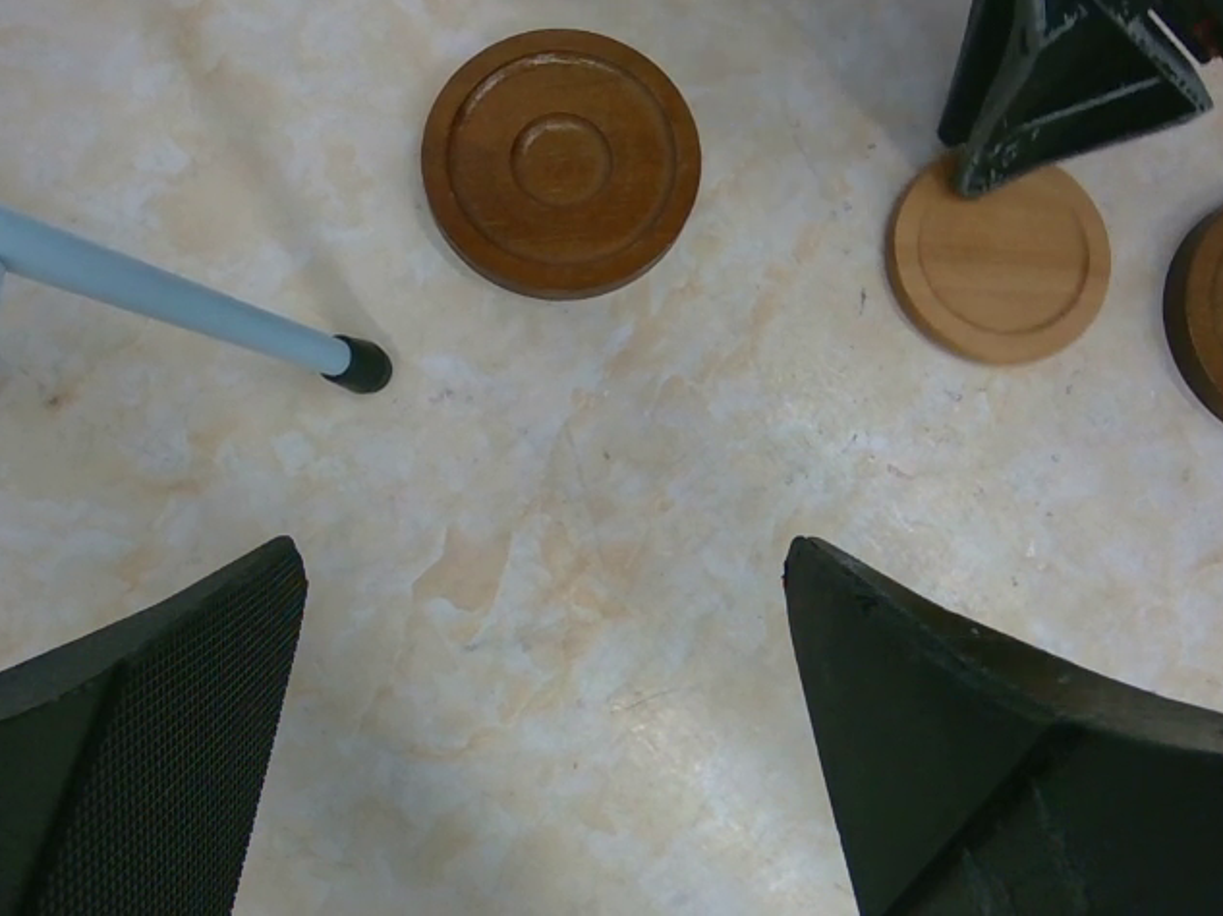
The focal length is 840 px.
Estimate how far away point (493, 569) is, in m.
0.315
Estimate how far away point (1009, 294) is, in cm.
32.9
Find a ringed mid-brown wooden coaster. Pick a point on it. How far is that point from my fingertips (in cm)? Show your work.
Where the fingertips would meet: at (543, 561), depth ~ 14.9 cm
Ringed mid-brown wooden coaster: at (561, 143), depth ~ 33.2 cm
Ahead = object depth - fingertip depth = 33.2 - 14.9 = 18.3 cm
Right of the fingertips ~ 0.7 cm
Down from the fingertips ~ -14.2 cm
Straight-line distance = sqrt(ahead**2 + right**2 + down**2) = sqrt(18.3**2 + 0.7**2 + (-14.2)**2) = 23.2 cm
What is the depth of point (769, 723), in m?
0.310
